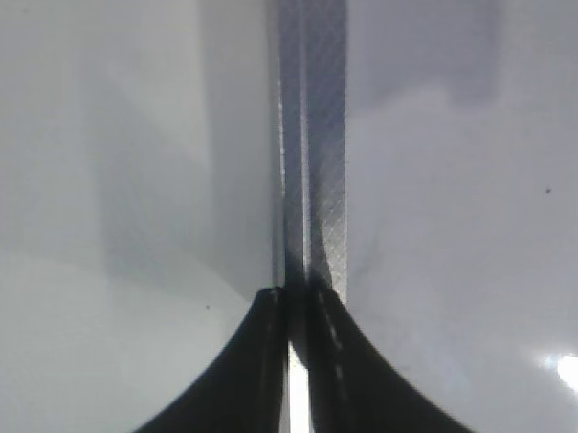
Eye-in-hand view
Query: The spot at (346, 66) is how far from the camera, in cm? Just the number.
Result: 10.7
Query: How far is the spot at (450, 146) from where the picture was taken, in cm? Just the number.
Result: 11.6
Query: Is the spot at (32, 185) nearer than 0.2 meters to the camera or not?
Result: Yes.
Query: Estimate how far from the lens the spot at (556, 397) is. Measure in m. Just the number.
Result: 0.139
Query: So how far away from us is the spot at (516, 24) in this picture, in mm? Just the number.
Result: 112
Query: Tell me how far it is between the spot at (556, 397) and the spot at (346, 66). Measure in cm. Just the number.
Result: 11.2
